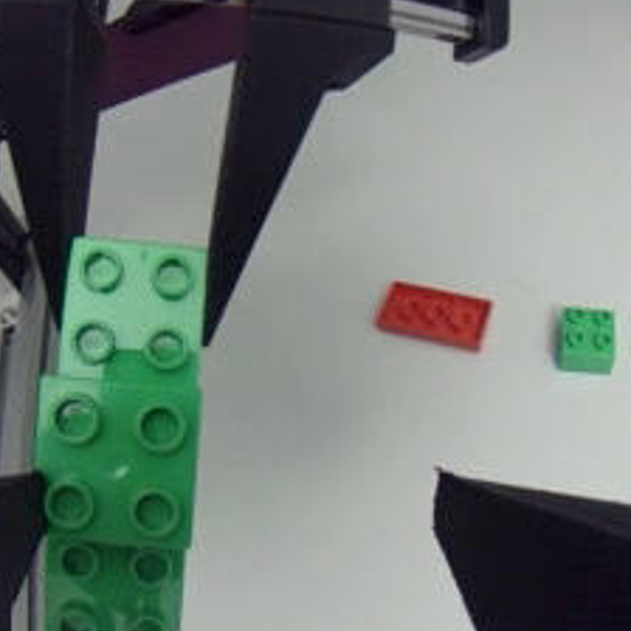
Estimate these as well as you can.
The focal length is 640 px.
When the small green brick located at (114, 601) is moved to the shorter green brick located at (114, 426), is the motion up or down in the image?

up

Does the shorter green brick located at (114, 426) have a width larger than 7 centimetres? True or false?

false

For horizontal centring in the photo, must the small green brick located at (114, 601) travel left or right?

right

